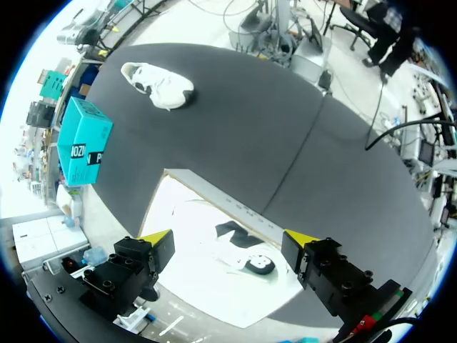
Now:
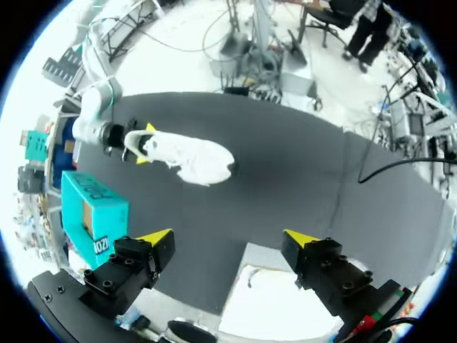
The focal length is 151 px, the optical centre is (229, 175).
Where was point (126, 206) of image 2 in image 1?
[110, 125]
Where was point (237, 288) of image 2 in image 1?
[154, 203]
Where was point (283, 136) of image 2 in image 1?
[249, 80]
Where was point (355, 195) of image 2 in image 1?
[321, 158]
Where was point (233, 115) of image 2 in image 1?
[212, 60]
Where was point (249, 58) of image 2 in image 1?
[268, 38]
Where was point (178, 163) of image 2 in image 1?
[148, 84]
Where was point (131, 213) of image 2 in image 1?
[112, 133]
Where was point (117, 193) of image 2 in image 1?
[107, 117]
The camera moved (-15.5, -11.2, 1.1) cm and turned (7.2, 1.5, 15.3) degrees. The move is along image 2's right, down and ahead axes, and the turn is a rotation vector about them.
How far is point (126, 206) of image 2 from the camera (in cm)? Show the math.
Match in image 1: (110, 125)
Lens distortion: too large to triangulate
Depth ≈ 42.3 cm
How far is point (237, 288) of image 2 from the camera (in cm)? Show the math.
Match in image 1: (154, 203)
Lens distortion: too large to triangulate
Depth ≈ 25.9 cm
